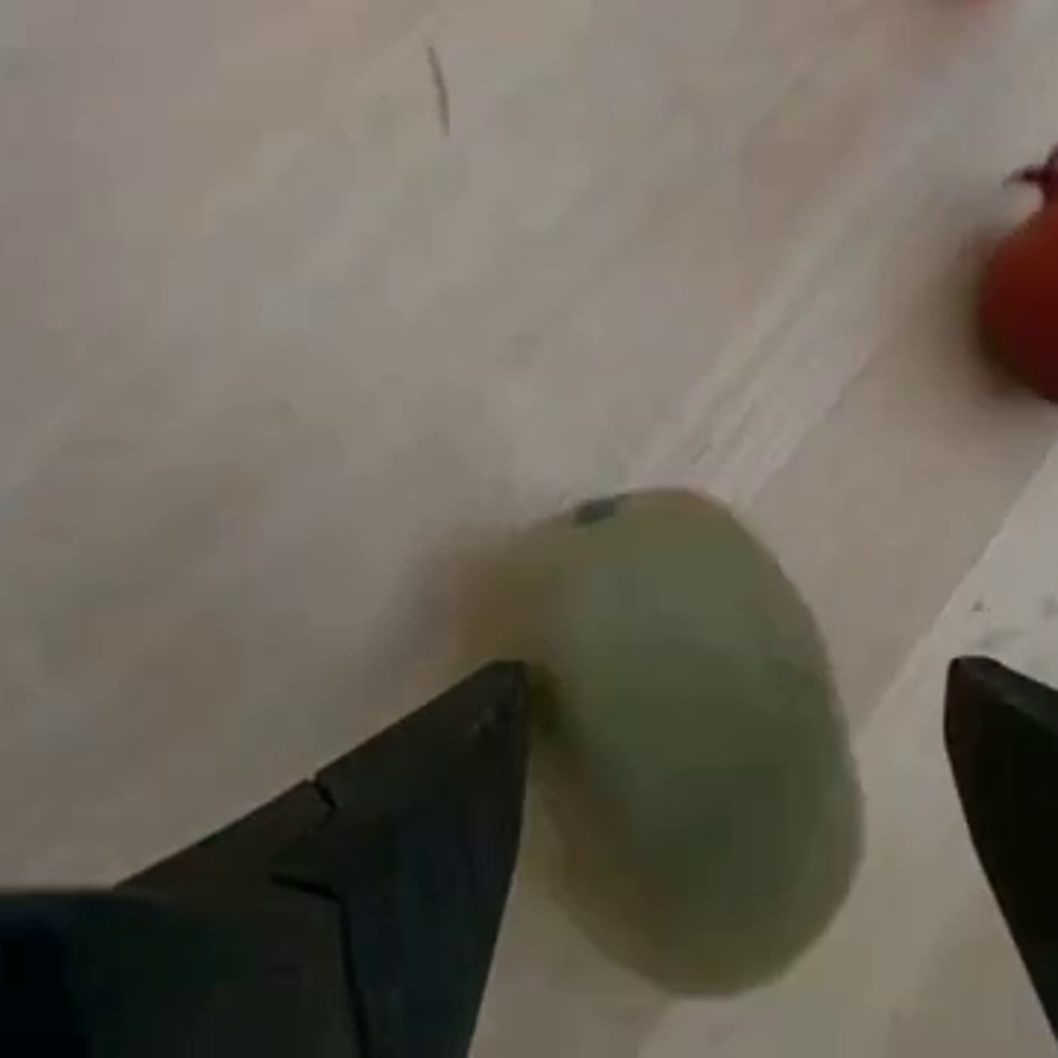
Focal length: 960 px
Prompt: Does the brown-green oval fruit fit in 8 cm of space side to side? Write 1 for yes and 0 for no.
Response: 1

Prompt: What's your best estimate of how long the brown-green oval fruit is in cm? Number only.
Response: 6.8

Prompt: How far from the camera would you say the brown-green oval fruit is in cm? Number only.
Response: 11.8

